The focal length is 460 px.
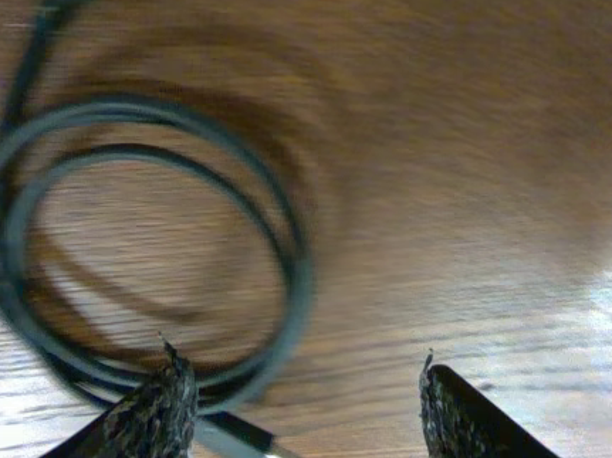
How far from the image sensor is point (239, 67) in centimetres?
12.0

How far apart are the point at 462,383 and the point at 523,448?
0.020 m

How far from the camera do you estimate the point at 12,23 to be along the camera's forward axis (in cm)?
11.4

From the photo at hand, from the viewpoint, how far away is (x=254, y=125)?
0.125 meters

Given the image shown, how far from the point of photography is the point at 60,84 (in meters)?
0.119

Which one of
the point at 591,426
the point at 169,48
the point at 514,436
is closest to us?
the point at 514,436

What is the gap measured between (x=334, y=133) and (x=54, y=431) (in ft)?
0.444

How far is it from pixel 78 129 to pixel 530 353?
15.5cm

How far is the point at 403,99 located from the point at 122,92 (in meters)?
0.074

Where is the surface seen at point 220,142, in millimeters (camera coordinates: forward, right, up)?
(124, -23, 23)

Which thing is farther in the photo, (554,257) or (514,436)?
(554,257)

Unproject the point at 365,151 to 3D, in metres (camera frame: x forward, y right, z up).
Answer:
(0.128, 0.017, 0.022)

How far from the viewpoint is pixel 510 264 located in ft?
0.465

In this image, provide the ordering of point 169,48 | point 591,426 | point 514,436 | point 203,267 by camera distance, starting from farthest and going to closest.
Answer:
1. point 591,426
2. point 203,267
3. point 169,48
4. point 514,436

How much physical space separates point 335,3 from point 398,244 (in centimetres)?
6.9

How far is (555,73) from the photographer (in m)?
0.123

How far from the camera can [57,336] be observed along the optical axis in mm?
143

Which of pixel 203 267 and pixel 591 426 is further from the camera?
pixel 591 426

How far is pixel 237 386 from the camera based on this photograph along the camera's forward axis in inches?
5.97

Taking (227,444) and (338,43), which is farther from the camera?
(227,444)

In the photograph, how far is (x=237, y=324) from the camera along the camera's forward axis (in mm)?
145

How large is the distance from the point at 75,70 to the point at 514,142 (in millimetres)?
120

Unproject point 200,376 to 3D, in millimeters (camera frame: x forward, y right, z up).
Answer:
(151, -34, -48)
